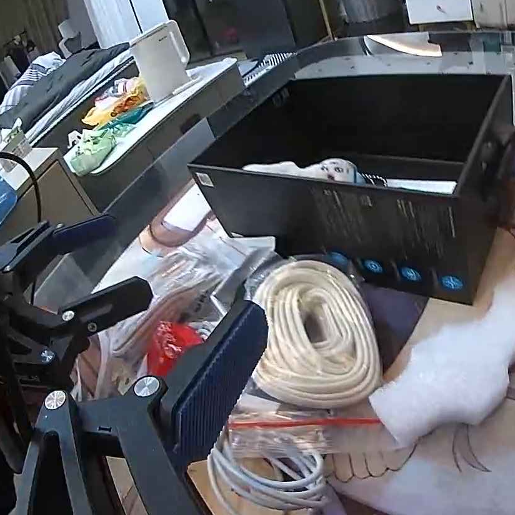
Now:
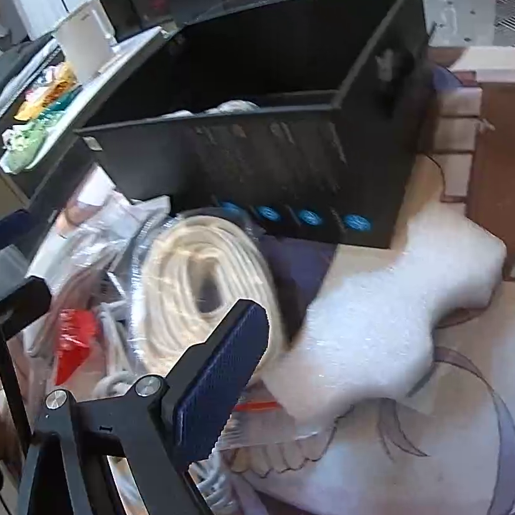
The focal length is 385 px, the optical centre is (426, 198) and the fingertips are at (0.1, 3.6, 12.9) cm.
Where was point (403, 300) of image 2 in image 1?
[485, 347]
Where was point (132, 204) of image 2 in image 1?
[232, 237]
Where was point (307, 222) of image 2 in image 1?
[407, 277]
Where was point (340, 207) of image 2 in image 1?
[440, 269]
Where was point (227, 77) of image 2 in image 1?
[326, 134]
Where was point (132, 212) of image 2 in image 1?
[233, 244]
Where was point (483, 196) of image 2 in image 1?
out of view
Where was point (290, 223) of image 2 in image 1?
[391, 276]
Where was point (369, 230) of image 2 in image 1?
[459, 289]
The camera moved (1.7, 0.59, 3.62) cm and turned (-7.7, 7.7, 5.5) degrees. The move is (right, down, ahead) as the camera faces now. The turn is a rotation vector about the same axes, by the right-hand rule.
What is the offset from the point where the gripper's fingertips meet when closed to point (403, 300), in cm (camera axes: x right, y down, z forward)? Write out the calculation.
In image 1: (485, 347)
Lens distortion: too large to triangulate
Estimated depth ≈ 11.8 cm
Right of the camera = (x − centre x) × depth / focal length = (403 − 426) × 11.8 / 385 = -0.7 cm
Down from the camera = (y − centre y) × depth / focal length = (300 − 198) × 11.8 / 385 = 3.1 cm
Offset = (right, down, depth) − fingertips = (-0.7, 3.1, 11.8) − (0.1, 3.6, 12.9) = (-0.8, -0.5, -1.1) cm
Between the fingers? yes
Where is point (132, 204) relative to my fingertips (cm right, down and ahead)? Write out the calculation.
In image 1: (232, 237)
Lens distortion: too large to triangulate
Estimated depth ≈ 18.7 cm
Right of the camera ≈ -18.2 cm
Down from the camera ≈ 0.3 cm
Offset = (right, down, depth) − fingertips = (-18.2, 0.3, 18.7) − (0.1, 3.6, 12.9) = (-18.3, -3.3, 5.8) cm
Between the fingers? no
